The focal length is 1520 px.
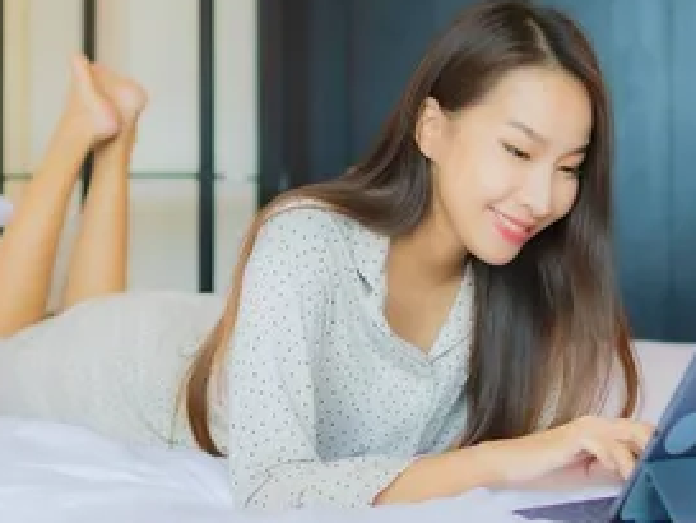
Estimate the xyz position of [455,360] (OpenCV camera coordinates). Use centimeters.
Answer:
(11, 10, 156)

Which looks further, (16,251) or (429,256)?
(16,251)

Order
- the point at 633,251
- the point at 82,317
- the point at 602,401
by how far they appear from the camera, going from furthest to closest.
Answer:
1. the point at 633,251
2. the point at 82,317
3. the point at 602,401

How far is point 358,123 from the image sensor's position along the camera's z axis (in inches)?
139

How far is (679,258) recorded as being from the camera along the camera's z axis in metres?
3.38

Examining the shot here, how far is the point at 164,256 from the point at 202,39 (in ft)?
2.33

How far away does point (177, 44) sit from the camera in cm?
365

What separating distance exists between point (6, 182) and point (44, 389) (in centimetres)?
169

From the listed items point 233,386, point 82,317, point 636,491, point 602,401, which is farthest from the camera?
point 82,317

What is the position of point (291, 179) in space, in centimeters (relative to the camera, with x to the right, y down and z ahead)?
(-13, -19, 358)

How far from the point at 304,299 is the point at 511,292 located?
0.30m

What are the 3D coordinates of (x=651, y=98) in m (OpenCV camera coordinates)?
(0.67, -0.36, 3.36)

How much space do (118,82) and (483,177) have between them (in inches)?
42.9

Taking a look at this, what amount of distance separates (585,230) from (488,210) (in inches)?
6.3

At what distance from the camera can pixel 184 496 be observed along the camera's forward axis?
136cm

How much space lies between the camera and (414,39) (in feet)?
11.4

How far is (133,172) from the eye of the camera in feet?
11.6

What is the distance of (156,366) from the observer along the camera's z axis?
1796 millimetres

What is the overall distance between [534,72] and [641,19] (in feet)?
6.74

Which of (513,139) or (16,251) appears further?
(16,251)

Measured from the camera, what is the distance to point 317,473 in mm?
1264

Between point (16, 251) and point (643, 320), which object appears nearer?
point (16, 251)

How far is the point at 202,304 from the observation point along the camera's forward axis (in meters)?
2.00
